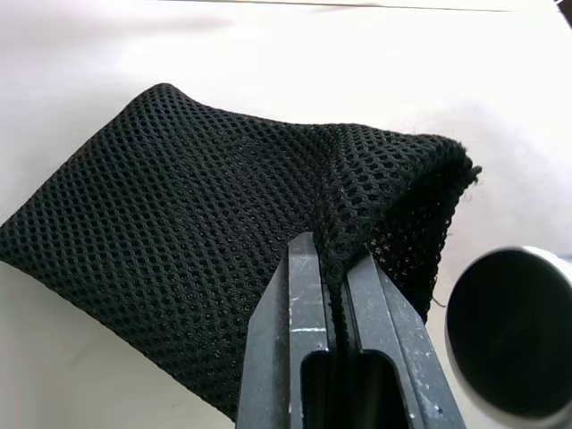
How far does point (217, 223) sit from point (477, 22)?
A. 39.6 cm B. 129.0 cm C. 21.9 cm D. 71.4 cm
A
Using depth, how far is point (10, 319) from point (112, 240)?
A. 2.7 cm B. 1.3 cm C. 5.4 cm D. 10.9 cm
C
Depth estimate for point (233, 119), please.
A. 48.6 cm B. 13.2 cm C. 6.9 cm D. 25.3 cm
B
